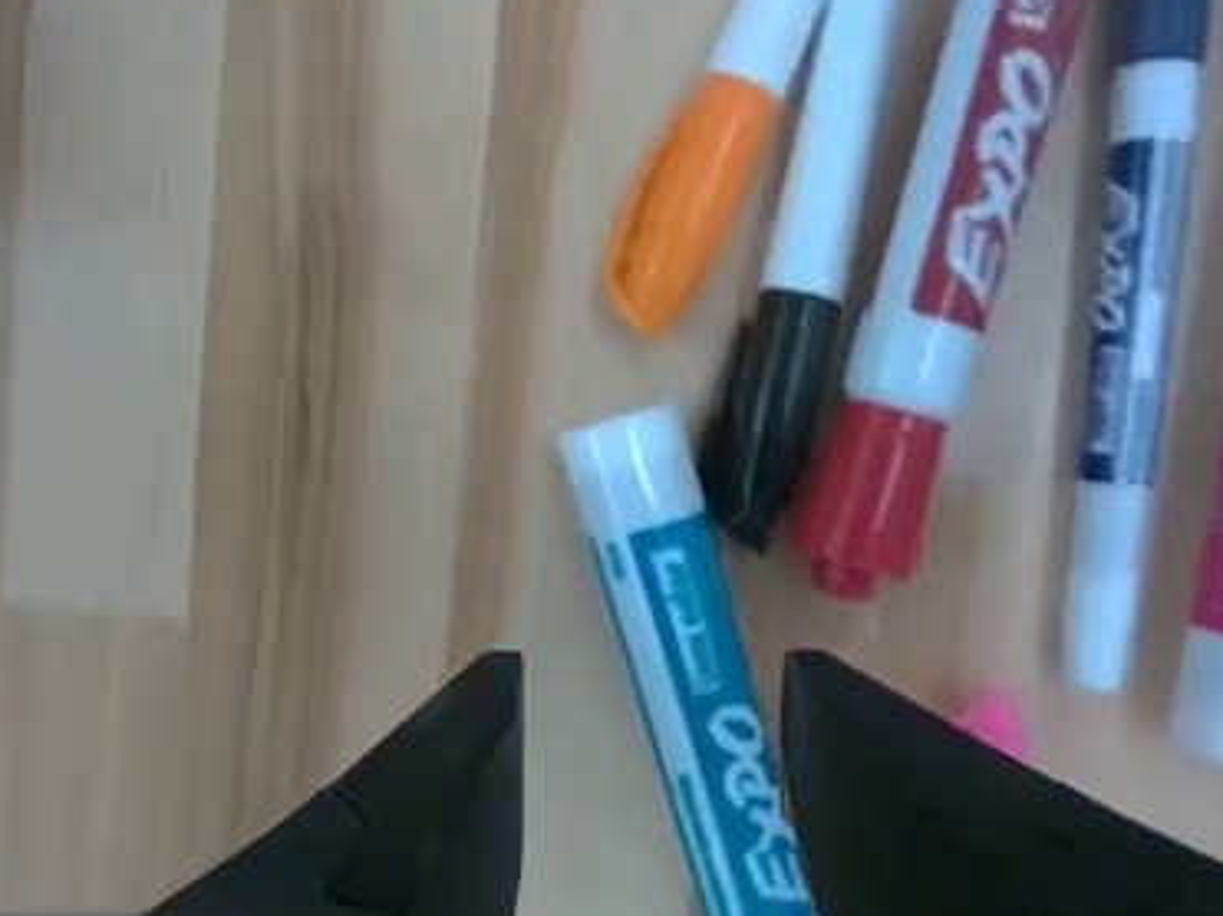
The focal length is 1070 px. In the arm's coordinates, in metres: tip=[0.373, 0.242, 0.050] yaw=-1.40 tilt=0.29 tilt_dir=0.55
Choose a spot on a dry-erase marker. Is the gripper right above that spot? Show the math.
Dry-erase marker: pixel (756, 446)
Where the gripper would land: (661, 604)
Error right in the picture ≈ 0.013 m
Error up in the picture ≈ 0.022 m
Picture right, in the arm's axes = (cos(yaw), sin(yaw)) = (cos(-1.40), sin(-1.40)) = (0.170, -0.985)
Picture up, in the arm's axes = (-sin(yaw), cos(yaw)) = (0.985, 0.170)
Move = error right × picture right + error up × picture up = 0.013 × (0.170, -0.985) + 0.022 × (0.985, 0.170) = (0.024, -0.009) m
Target = tip + move = (0.373, 0.242) + (0.024, -0.009) = (0.397, 0.233) m
Length of the move = √(0.024² + (-0.009)²) = 0.026 m
Lined up (within 0.02 m)? 0.026 ≥ 0.02, so no
